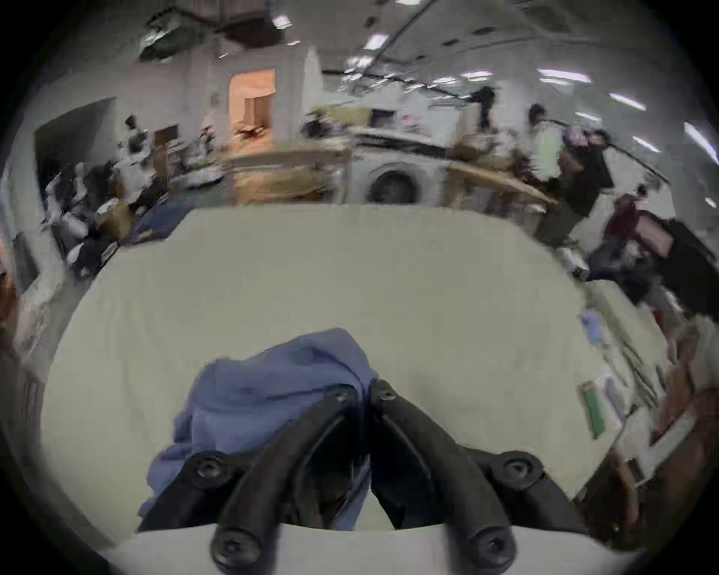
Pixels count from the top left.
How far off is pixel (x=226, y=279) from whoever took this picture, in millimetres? Close to 450 mm.
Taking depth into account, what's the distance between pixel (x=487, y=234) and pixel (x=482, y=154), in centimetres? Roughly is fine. Somewhere around 95 cm.
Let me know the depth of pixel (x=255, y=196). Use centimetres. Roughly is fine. I'd say 120 cm.
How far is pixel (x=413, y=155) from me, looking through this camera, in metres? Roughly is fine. The camera is 1.04 m from pixel (x=413, y=155).
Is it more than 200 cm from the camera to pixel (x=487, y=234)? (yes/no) No
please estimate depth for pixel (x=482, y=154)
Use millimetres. That's 1227 mm.
